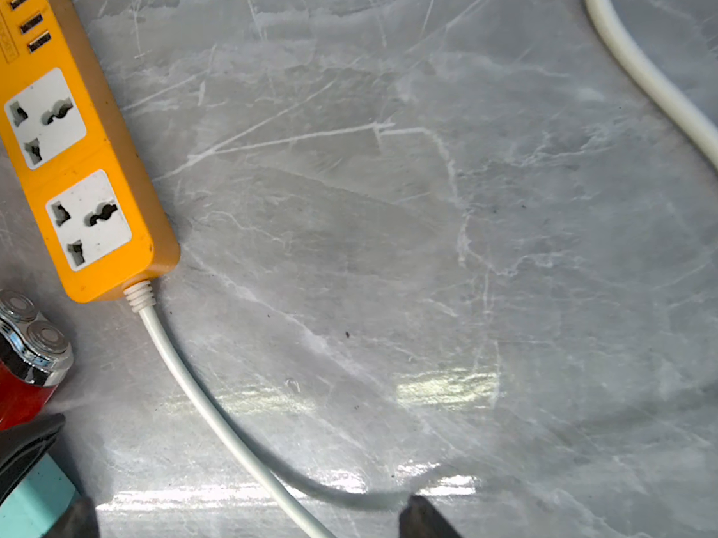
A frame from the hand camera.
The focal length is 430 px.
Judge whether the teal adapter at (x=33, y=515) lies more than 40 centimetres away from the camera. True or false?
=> false
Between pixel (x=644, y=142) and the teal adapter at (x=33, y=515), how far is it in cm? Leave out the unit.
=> 31.1
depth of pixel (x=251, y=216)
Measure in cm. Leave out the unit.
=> 20.7
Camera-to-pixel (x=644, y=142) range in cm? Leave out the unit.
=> 21.6
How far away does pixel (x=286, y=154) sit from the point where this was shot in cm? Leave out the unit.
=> 20.8
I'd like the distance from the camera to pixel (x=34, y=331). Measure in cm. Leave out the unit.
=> 17.9
